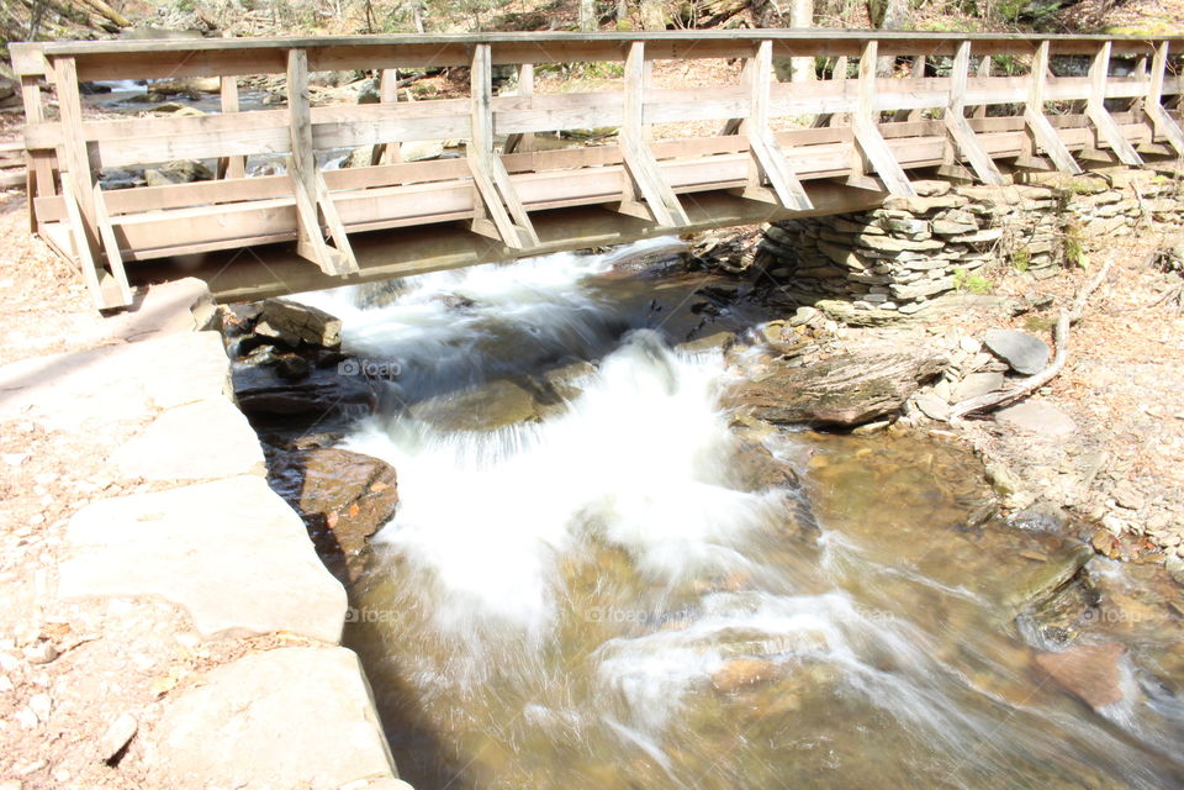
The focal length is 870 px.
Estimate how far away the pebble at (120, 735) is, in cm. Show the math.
Edge pixels: (134, 716), (99, 760)
Real size ~ 15.8 cm
Size in pixels = sqrt((134 - 99)**2 + (760 - 716)**2) = 56 px
Depth = focal length * real size / size in pixels = 870 * 15.8 / 56 = 245.5 cm
